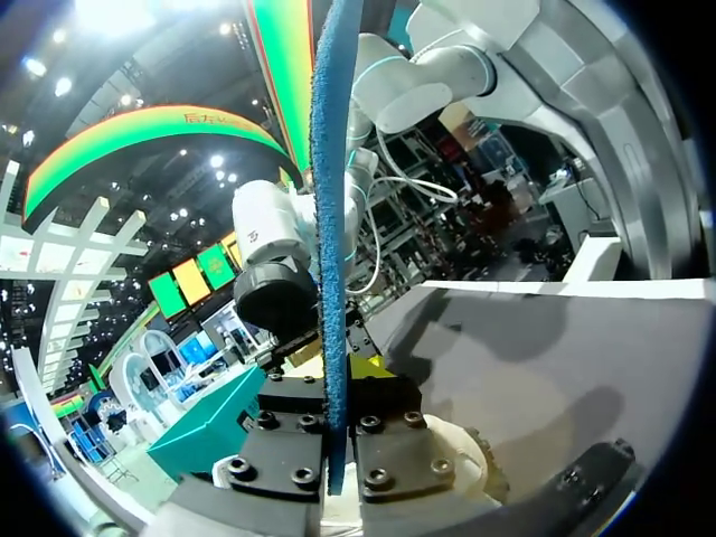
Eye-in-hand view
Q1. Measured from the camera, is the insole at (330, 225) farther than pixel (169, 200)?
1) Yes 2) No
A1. 2

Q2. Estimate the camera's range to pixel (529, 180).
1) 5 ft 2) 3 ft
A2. 1

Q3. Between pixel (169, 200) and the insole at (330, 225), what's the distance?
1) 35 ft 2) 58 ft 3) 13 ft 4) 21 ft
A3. 4

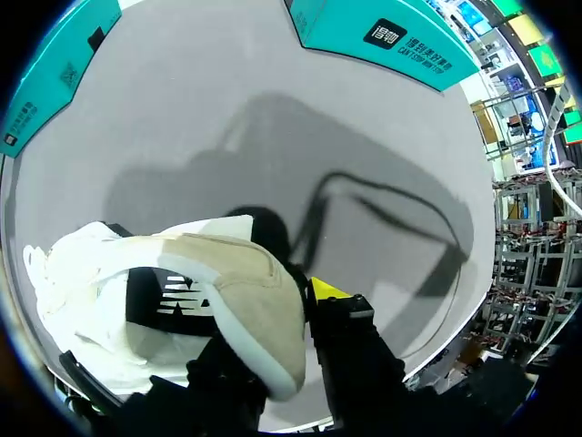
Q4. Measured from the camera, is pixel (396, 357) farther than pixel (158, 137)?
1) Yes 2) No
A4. 1

